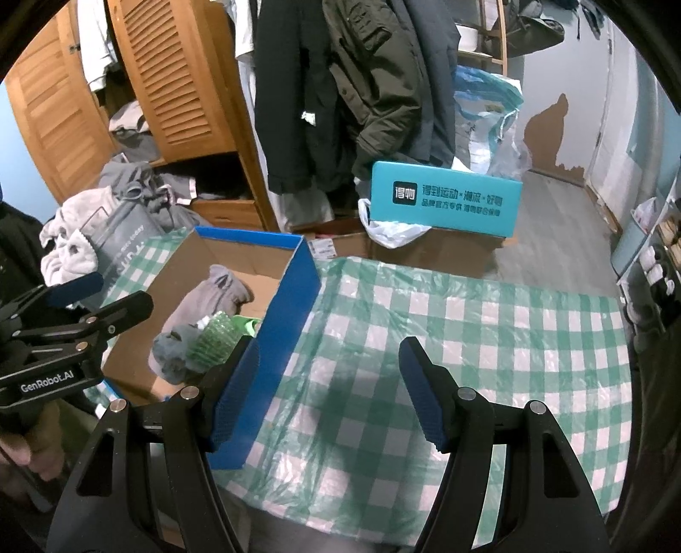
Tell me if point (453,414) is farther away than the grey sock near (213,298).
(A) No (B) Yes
A
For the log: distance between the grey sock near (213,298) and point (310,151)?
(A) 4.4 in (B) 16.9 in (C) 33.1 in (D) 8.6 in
B
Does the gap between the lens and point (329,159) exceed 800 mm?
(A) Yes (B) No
B
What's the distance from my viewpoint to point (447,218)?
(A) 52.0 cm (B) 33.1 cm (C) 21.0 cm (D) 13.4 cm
A
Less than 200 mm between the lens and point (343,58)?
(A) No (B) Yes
A
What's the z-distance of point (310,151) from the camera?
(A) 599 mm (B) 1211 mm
A
